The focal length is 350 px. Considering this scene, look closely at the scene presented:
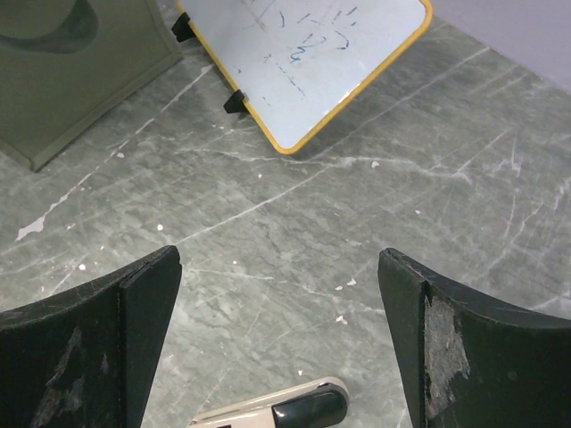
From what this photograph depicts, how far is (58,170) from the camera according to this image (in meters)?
0.431

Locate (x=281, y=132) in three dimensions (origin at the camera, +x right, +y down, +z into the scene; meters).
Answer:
(-0.012, -0.092, 0.408)

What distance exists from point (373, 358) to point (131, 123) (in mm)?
405

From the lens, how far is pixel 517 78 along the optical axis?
472mm

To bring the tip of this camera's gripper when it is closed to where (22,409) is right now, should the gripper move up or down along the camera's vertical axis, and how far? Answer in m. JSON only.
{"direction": "down", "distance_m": 0.020}

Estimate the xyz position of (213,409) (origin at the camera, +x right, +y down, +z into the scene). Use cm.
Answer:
(-7.8, 19.7, 34.5)

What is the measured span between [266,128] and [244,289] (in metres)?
0.187

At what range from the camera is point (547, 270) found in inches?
15.28

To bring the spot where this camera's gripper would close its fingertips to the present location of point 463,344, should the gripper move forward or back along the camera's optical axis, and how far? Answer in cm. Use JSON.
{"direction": "back", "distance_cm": 7.1}

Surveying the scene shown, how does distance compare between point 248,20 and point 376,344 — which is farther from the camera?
point 248,20

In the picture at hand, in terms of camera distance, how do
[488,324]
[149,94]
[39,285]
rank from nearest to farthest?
[488,324], [39,285], [149,94]

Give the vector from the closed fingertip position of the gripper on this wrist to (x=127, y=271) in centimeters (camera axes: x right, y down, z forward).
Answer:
(-4.8, 0.2, -4.1)

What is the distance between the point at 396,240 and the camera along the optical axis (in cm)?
40.0

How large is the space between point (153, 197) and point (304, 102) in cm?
21.0

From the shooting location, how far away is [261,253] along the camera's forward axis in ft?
1.298

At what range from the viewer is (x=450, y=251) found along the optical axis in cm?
39.6

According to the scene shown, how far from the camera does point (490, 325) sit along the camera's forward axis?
6.9 cm

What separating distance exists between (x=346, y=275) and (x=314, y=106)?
189 mm

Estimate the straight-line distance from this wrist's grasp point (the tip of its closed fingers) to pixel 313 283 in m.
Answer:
0.245

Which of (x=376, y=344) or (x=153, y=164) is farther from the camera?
(x=153, y=164)

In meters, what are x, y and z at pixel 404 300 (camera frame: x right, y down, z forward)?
(0.038, 0.030, 0.117)

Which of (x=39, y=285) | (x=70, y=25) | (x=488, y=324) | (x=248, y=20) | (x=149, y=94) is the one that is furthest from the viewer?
(x=149, y=94)

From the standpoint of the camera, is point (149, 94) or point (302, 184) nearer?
point (302, 184)

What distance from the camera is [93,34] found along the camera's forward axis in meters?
0.389

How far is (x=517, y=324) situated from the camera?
65 millimetres

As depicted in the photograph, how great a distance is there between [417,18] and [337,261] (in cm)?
25.8

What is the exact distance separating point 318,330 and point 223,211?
17.1 cm
